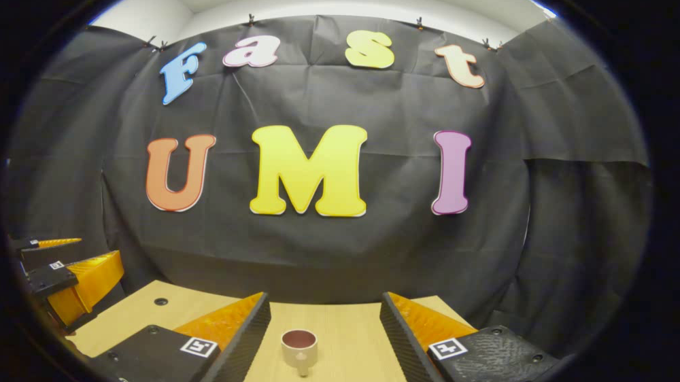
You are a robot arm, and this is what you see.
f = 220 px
[INFO] deeper of point (x=334, y=353) and point (x=299, y=50): Point (x=299, y=50)
[INFO] lens-to-point (x=193, y=101) distance: 65 centimetres
[INFO] estimated 3D distance, point (x=193, y=101) to point (x=299, y=50): 48 centimetres
[INFO] point (x=334, y=353) → point (x=489, y=137) length: 98 centimetres
[INFO] point (x=449, y=192) distance from lens: 67 centimetres
[INFO] estimated depth of point (x=489, y=137): 71 centimetres
[INFO] point (x=224, y=48) distance from lens: 69 centimetres
